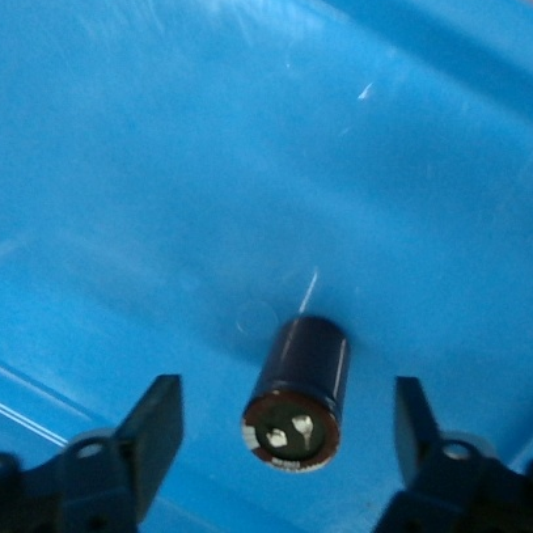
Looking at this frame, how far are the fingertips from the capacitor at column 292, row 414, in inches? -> 0.8
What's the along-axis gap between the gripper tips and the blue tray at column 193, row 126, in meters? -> 0.017
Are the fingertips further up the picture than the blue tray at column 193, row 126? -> no
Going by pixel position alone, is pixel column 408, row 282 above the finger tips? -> yes
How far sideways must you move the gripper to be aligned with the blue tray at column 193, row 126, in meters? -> left: 0.032
